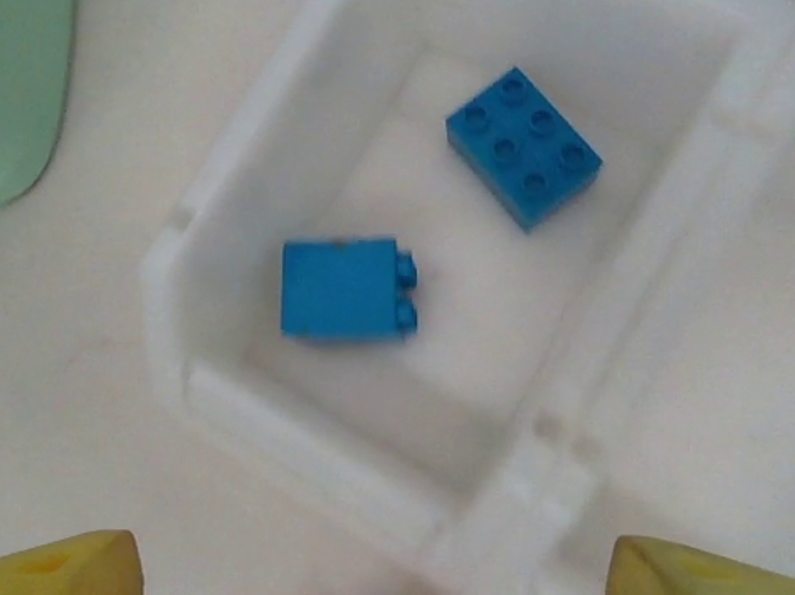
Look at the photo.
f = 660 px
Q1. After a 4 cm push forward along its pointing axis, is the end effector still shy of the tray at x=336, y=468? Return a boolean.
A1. true

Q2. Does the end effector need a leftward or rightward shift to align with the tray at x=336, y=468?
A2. left

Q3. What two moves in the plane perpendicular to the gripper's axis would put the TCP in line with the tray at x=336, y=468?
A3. left by 1.2 cm and down by 5.5 cm

